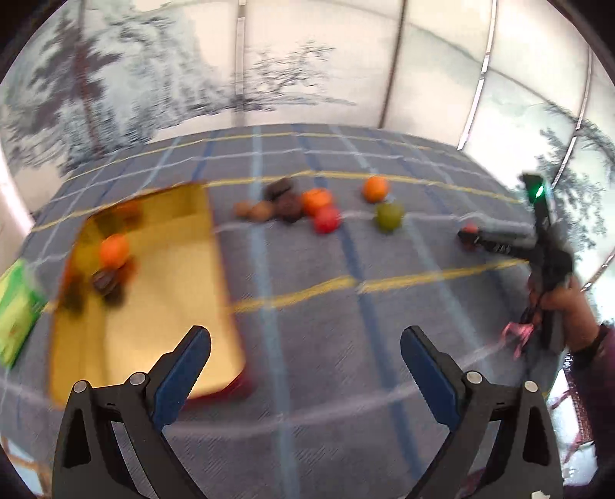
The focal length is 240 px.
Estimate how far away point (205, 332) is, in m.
0.097
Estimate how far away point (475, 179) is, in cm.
48.4
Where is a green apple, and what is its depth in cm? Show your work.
Position in the image: (388, 216)
Endpoints: (388, 233), (390, 201)
Apparent size = sqrt((390 - 388)^2 + (233 - 201)^2) = 32 px
Physical size ≈ 4.0 cm
Depth = focal length * physical size / apparent size = 240 * 4.0 / 32 = 30.0 cm
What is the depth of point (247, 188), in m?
0.331
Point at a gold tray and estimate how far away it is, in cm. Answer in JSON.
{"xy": [162, 307], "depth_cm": 19.8}
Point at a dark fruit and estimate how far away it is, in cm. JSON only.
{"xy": [105, 280], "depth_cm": 18.0}
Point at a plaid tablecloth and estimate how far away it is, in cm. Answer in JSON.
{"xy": [326, 268], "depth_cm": 24.3}
